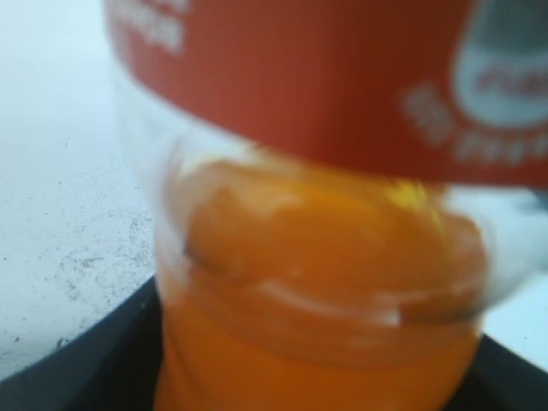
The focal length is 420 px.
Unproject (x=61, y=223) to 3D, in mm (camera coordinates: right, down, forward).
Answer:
(-76, 11, 152)

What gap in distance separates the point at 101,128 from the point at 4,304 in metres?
0.098

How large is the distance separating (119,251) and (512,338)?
5.22 inches

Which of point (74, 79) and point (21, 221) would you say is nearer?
point (21, 221)

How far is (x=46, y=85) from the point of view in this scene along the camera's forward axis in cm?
22.0

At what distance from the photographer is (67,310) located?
0.126 meters

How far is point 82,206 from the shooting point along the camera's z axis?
15.9 cm

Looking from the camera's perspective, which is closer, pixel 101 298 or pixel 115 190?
pixel 101 298

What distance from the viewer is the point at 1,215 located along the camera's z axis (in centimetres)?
15.2

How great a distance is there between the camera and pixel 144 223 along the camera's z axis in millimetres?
156

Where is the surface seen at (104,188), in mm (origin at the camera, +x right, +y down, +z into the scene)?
(-67, -1, 168)

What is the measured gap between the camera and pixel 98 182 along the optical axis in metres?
0.170

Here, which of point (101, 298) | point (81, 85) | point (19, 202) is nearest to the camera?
point (101, 298)

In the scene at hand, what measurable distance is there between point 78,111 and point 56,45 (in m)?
0.066

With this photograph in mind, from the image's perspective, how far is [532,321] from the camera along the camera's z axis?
0.143m

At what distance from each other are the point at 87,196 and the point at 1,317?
0.054 metres

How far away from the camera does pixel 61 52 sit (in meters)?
0.242
